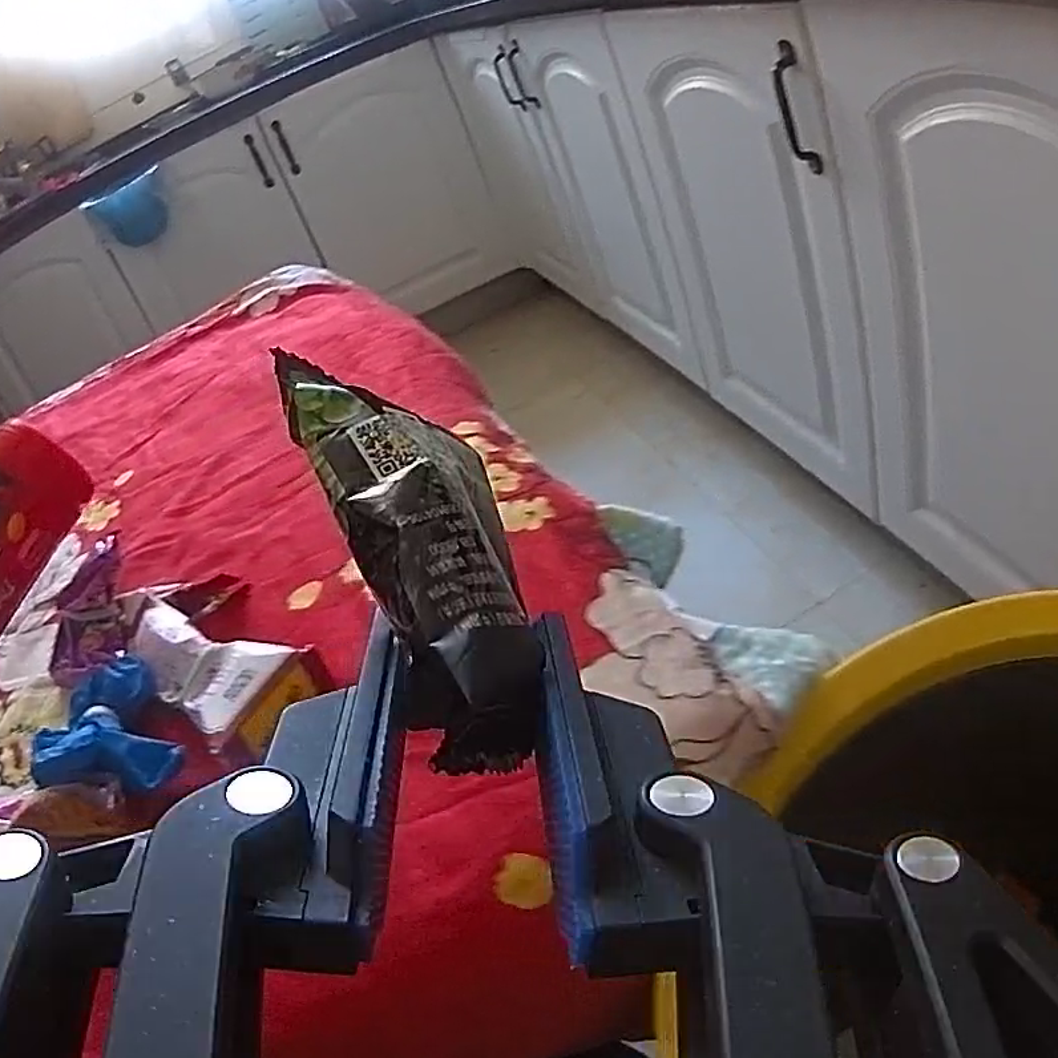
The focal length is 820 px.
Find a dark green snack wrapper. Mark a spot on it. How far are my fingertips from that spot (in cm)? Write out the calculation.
Where the fingertips would meet: pixel (475, 661), depth ≈ 12.9 cm
Dark green snack wrapper: pixel (404, 484), depth ≈ 12.3 cm
Forward = object depth − fingertip depth = 12.3 − 12.9 = -0.6 cm
Right of the fingertips ≈ -1.1 cm
Down from the fingertips ≈ -2.9 cm
Distance = √(forward² + right² + down²) = √((-0.6)² + (-1.1)² + (-2.9)²) = 3.2 cm
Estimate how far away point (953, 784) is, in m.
0.30
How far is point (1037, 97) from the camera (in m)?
0.39
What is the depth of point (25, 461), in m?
0.20
